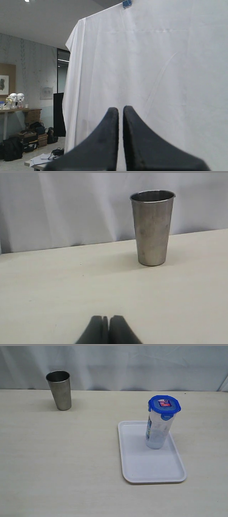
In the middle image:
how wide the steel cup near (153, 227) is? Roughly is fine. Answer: About 7 centimetres.
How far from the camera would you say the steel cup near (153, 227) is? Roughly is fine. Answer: Somewhere near 49 centimetres.
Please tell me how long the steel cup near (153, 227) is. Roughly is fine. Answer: Roughly 16 centimetres.
